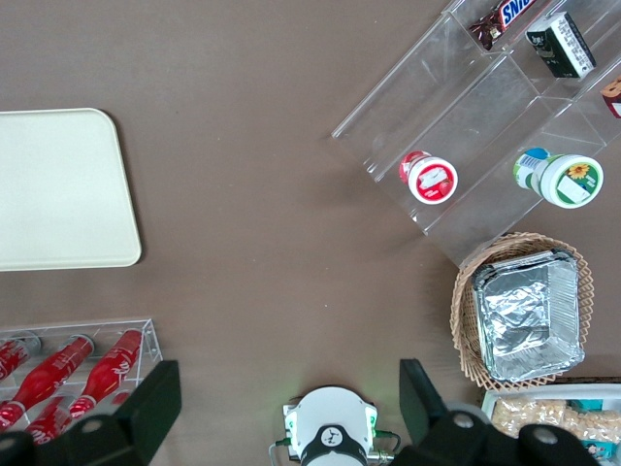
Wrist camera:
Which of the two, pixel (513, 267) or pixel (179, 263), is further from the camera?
pixel (179, 263)
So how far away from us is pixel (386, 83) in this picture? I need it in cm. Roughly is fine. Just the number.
56
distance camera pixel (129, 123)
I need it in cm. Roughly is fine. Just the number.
58
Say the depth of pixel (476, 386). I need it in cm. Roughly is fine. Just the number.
76
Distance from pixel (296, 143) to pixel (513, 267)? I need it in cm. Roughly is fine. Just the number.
37
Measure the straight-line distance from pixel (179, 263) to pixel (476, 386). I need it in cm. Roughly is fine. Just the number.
61
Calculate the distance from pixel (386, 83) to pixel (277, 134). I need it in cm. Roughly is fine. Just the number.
18
